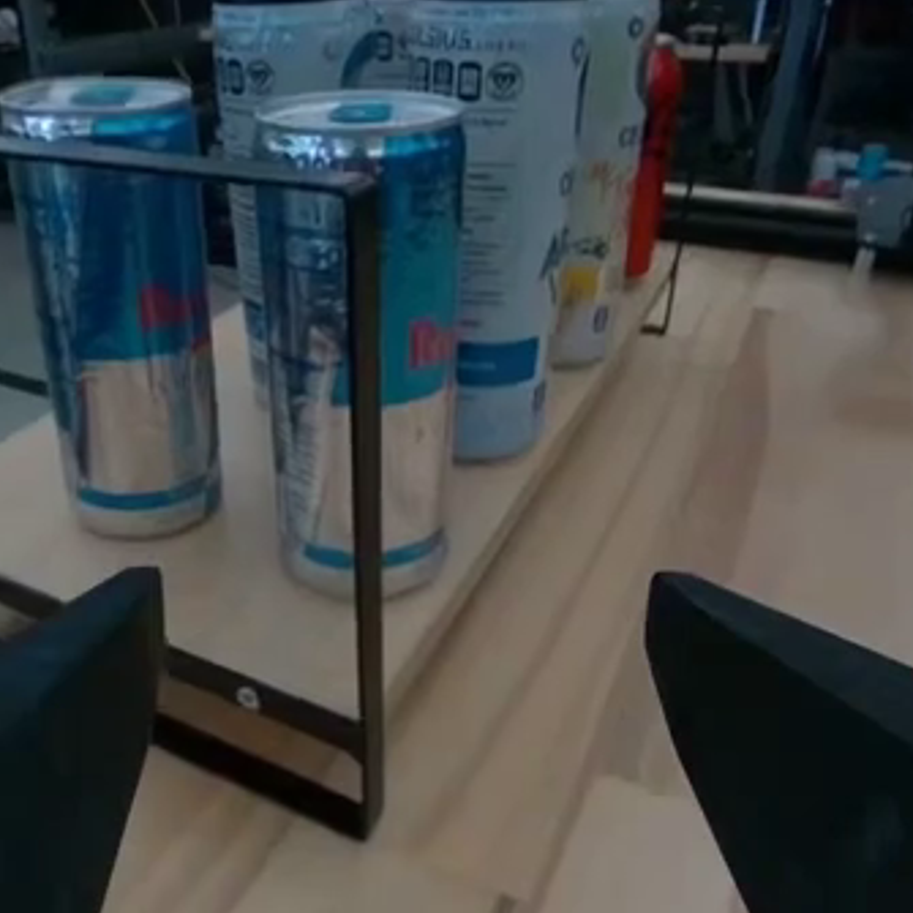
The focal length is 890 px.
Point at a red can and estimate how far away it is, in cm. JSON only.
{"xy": [666, 143], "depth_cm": 44.5}
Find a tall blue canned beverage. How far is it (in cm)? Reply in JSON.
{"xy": [110, 222], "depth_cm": 23.4}
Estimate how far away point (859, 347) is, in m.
0.518
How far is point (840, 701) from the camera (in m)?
0.073
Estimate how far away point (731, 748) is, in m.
0.089
